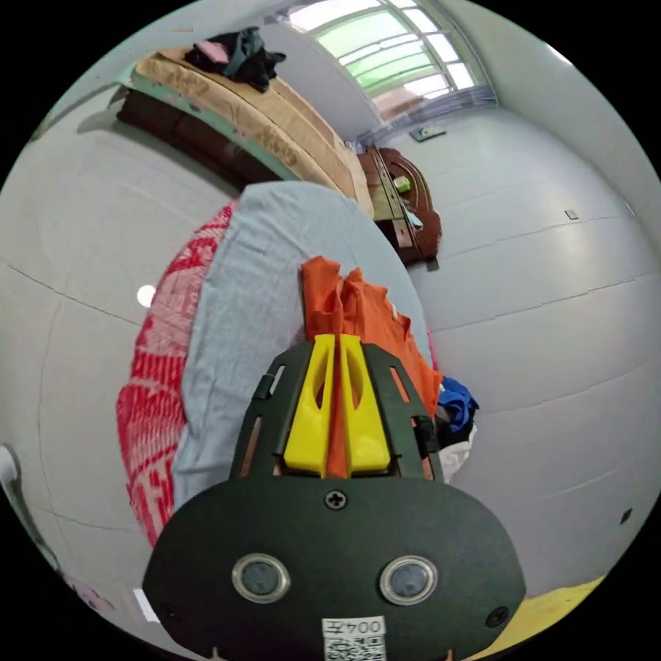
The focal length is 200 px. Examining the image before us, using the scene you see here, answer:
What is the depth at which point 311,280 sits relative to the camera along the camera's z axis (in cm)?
36.1

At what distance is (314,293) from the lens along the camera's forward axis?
1.167ft

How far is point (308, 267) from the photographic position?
368mm

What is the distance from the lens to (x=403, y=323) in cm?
77.1
